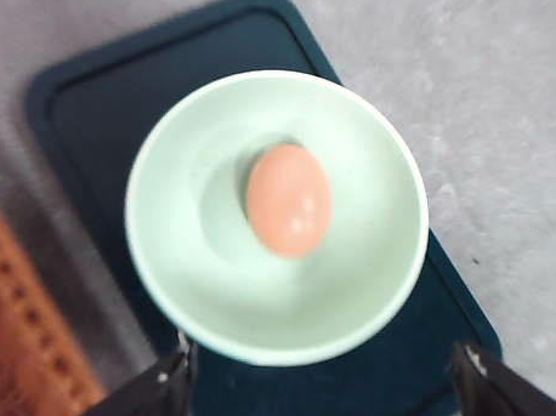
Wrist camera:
Query: Depth comparison between the surface at [27, 75] and the surface at [276, 85]: which is farther?
Result: the surface at [27, 75]
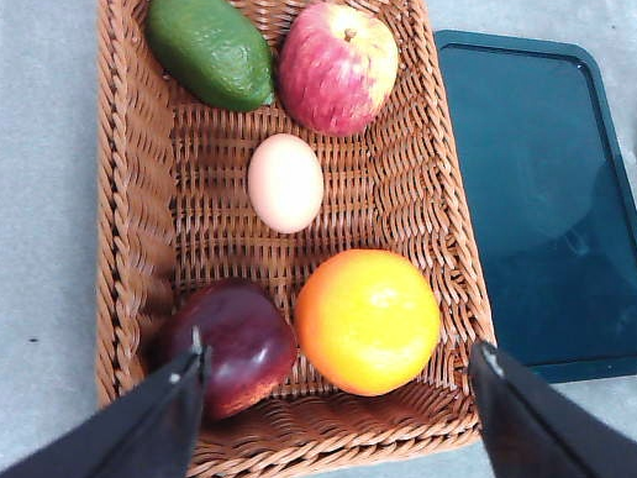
Query: Depth comparison between the surface at [622, 447] and the surface at [159, 277]: which is farther?
Result: the surface at [159, 277]
